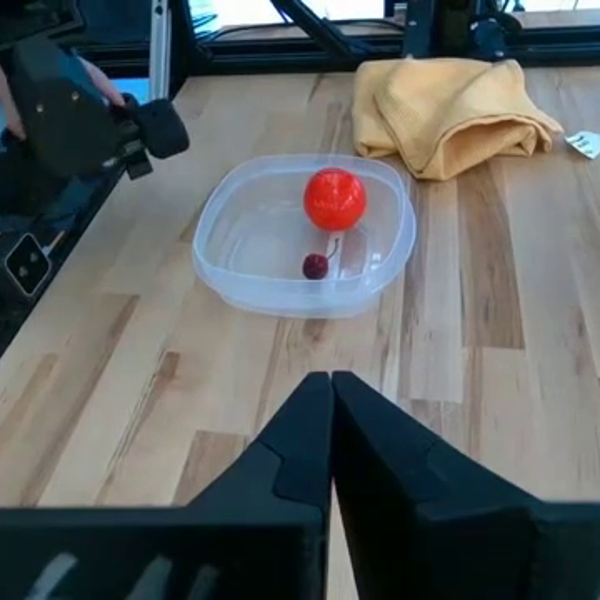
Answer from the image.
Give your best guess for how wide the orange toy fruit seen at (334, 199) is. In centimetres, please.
Something like 5.2 centimetres.

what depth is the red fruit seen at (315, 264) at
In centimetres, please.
The depth is 45.1 centimetres.

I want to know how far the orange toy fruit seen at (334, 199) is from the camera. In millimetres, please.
461 millimetres or so.

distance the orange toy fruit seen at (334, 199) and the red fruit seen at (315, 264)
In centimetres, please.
It comes to 5.9 centimetres.

